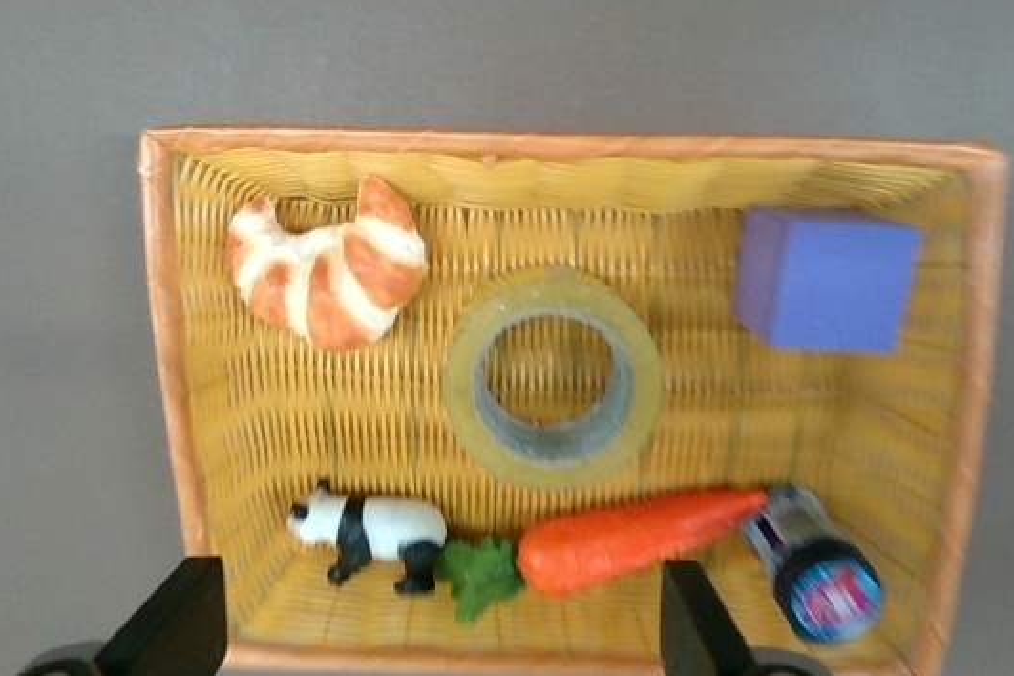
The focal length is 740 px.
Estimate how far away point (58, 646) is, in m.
0.47
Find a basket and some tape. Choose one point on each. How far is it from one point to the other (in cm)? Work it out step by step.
Basket: pixel (268, 415), depth ≈ 42.5 cm
Tape: pixel (591, 447), depth ≈ 38.5 cm
Gap in the image plane ≈ 18.0 cm
Depth gap = 42.5 − 38.5 = 4.0 cm
Distance = √(gap in the image plane² + depth gap²) = √(18.0² + 4.0²) = 18.4 cm
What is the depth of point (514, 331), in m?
0.42
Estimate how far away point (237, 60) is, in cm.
38.8
